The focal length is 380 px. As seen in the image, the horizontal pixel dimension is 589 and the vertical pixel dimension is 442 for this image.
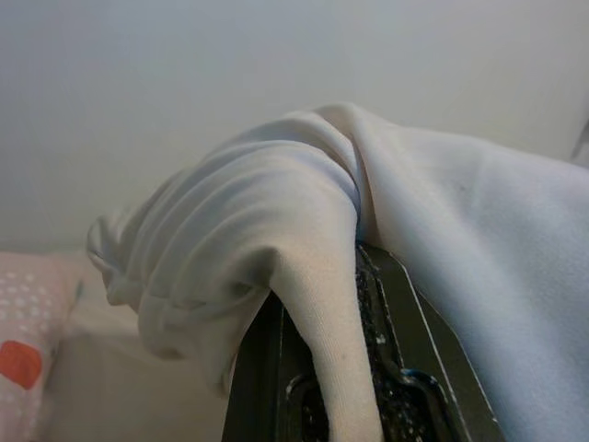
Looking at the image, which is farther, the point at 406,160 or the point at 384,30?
the point at 384,30

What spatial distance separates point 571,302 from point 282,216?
6.0 centimetres

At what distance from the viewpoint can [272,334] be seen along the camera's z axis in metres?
0.065

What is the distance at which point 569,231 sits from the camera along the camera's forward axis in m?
0.086

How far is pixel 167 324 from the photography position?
0.111 m

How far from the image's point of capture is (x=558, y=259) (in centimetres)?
8.1

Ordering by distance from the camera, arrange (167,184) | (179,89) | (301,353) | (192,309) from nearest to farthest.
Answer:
(301,353) < (192,309) < (167,184) < (179,89)

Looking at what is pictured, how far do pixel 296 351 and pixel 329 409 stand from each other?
0.011 metres

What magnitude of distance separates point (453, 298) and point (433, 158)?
0.054m

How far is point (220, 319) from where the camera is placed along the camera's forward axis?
0.091 metres

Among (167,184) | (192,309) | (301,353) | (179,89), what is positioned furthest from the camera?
(179,89)

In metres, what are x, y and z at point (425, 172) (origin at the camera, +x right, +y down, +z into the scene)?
(0.036, -0.015, 0.109)

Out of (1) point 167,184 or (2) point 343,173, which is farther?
(1) point 167,184

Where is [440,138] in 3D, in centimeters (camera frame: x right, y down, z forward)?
(4.5, -2.7, 12.2)

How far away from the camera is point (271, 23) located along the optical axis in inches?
31.66

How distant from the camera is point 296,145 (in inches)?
4.36

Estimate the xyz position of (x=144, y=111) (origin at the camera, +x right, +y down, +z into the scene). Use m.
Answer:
(-0.341, -0.243, 0.823)

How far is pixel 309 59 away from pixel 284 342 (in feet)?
2.927

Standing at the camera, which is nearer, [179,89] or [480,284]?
[480,284]

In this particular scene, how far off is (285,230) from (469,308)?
1.50 inches

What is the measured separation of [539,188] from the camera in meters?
0.098

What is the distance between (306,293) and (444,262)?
0.112 feet

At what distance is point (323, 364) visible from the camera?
58mm
